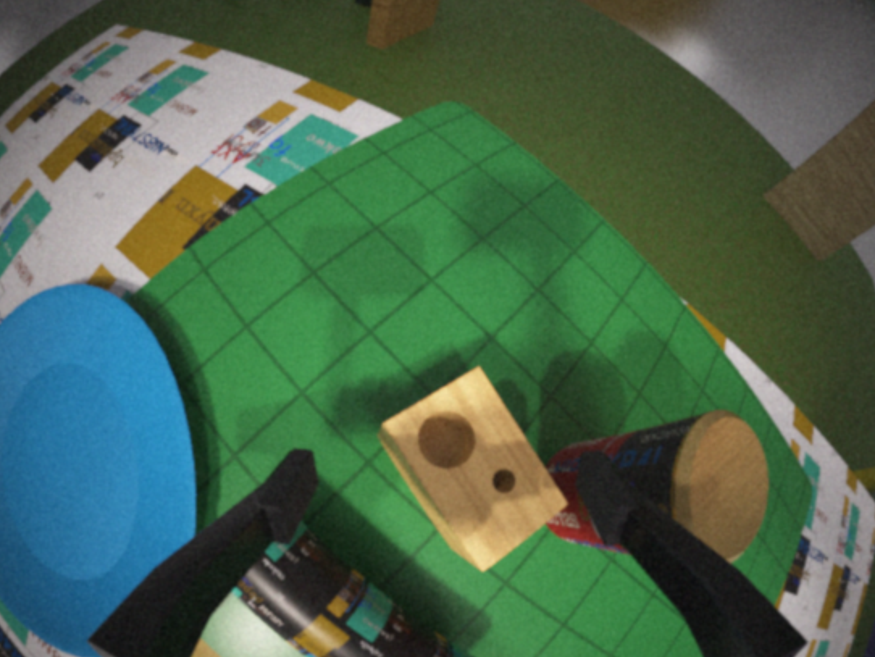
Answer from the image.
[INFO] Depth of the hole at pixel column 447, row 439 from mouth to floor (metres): 0.018
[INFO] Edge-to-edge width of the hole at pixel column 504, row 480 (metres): 0.011
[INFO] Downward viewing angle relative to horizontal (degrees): 66
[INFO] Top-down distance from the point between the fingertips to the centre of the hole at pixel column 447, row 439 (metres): 0.015
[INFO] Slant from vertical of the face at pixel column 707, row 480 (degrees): 90
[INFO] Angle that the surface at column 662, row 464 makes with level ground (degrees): 90
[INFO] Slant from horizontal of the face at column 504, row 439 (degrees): 0
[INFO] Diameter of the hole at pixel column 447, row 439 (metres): 0.025
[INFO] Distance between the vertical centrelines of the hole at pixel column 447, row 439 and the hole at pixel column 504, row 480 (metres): 0.032
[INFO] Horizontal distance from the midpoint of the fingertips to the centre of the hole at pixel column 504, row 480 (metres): 0.030
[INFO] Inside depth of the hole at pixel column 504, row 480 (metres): 0.020
